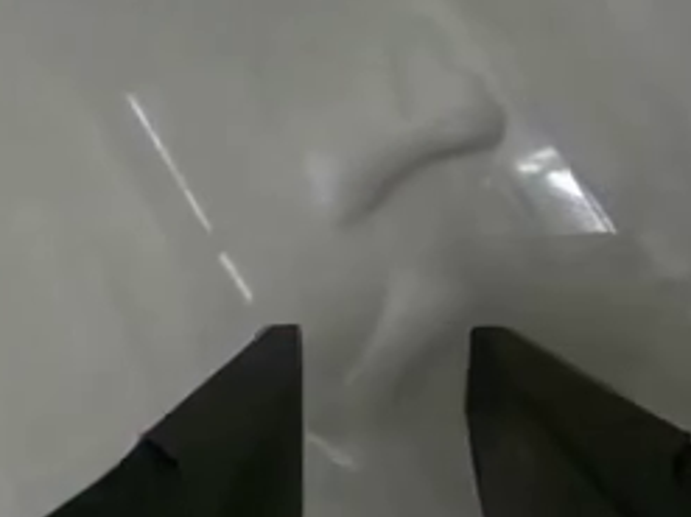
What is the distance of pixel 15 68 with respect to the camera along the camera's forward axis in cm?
12.0

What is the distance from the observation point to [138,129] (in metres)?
0.12

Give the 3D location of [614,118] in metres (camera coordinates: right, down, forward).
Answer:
(0.031, -0.016, 0.107)

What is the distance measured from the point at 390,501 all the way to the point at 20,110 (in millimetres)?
70

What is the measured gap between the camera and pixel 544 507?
84 mm

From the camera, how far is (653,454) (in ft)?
0.25

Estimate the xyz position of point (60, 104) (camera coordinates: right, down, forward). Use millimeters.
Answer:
(-38, -21, 119)

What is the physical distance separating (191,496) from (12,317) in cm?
6.1

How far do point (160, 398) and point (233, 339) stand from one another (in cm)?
1.2

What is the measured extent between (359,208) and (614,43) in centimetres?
3.6

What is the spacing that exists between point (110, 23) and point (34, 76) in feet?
0.04

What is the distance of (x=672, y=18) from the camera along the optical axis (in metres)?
0.11

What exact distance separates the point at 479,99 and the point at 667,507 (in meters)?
0.06

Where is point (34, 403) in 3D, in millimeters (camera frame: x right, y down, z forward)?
(-40, 19, 116)

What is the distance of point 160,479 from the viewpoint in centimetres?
6.9

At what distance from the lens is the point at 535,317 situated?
0.348ft

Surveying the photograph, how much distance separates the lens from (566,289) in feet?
0.35

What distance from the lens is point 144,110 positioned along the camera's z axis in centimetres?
11.7
